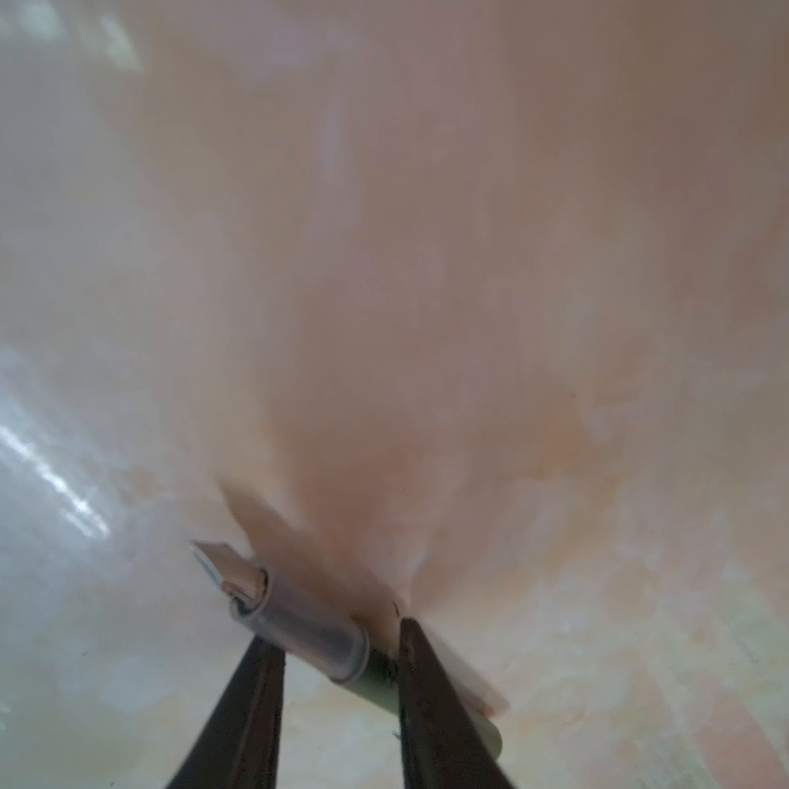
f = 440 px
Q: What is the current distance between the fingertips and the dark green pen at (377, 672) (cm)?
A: 1.1 centimeters
